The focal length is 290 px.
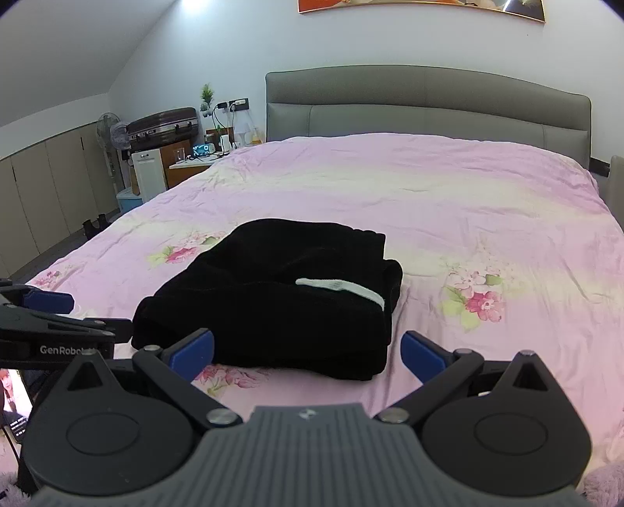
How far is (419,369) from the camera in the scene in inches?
4.22

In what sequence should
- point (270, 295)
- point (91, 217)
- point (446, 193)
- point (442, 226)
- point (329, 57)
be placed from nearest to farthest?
point (270, 295) < point (442, 226) < point (446, 193) < point (329, 57) < point (91, 217)

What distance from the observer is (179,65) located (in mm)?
1946

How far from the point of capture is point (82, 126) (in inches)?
90.36

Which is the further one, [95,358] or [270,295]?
[270,295]

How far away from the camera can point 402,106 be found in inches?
52.36

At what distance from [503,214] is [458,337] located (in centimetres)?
49.0

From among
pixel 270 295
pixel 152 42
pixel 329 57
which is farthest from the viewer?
pixel 152 42

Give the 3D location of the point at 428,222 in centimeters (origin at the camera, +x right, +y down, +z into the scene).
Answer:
(28.0, -8.9, 63.0)

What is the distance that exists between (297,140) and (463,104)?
0.896 metres

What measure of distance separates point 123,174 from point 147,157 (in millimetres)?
1185

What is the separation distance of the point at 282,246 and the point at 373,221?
30.7 centimetres

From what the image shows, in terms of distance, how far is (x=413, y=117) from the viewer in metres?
1.301

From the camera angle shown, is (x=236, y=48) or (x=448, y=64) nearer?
(x=448, y=64)

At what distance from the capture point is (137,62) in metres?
2.104

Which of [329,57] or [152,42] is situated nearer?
[329,57]

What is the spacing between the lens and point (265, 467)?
41 millimetres

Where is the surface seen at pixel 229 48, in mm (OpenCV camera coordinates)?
(-608, -1629, 1717)

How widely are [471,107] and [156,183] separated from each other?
7.194 feet

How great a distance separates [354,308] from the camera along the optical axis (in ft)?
0.945

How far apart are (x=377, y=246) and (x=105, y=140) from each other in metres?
3.473

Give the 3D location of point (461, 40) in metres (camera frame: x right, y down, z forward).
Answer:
(0.875, -1.257, 1.116)

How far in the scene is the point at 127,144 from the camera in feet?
7.575
